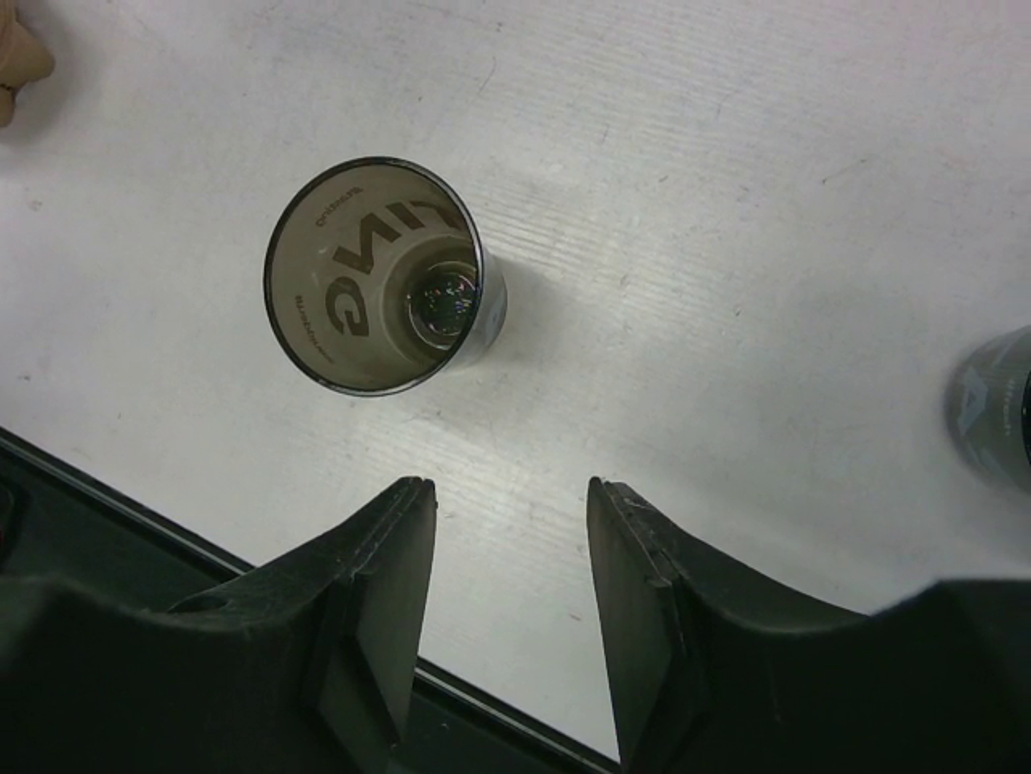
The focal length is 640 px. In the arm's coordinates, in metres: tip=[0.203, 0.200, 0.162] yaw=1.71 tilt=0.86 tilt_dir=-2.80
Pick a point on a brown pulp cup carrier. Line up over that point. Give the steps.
Brown pulp cup carrier: at (26, 63)
Where the gripper would land: (582, 412)
Error right in the picture ≈ -0.326 m
Error up in the picture ≈ 0.200 m
Picture right, in the arm's axes = (cos(yaw), sin(yaw)) = (cos(1.71), sin(1.71)) = (-0.139, 0.990)
Picture up, in the arm's axes = (-sin(yaw), cos(yaw)) = (-0.990, -0.139)
Move = error right × picture right + error up × picture up = -0.326 × (-0.139, 0.990) + 0.200 × (-0.990, -0.139) = (-0.153, -0.351) m
Goal = tip + move = (0.203, 0.200) + (-0.153, -0.351) = (0.050, -0.151) m
Length of the move = √((-0.153)² + (-0.351)²) = 0.383 m
Lined up already (within 0.02 m)? 0.383 ≥ 0.02, so no
